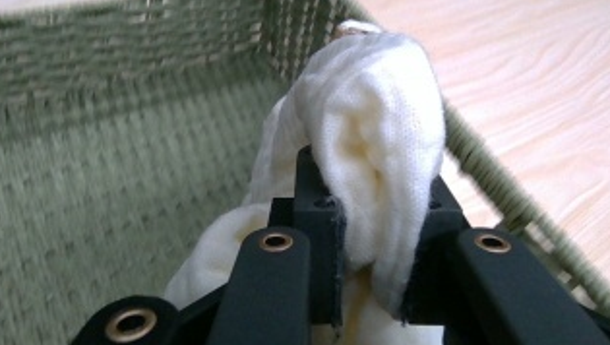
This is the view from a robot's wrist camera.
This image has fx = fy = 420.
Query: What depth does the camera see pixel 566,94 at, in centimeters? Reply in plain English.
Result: Pixel 566,94 appears at a camera distance of 40.4 cm.
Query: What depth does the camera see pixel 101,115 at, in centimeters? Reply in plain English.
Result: Pixel 101,115 appears at a camera distance of 29.5 cm.
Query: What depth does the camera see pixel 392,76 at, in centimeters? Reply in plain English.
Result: Pixel 392,76 appears at a camera distance of 8.1 cm.
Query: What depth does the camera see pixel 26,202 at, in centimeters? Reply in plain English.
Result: Pixel 26,202 appears at a camera distance of 25.5 cm.
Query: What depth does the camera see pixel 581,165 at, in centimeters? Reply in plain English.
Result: Pixel 581,165 appears at a camera distance of 35.2 cm.
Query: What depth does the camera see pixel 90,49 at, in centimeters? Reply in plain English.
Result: Pixel 90,49 appears at a camera distance of 28.2 cm.
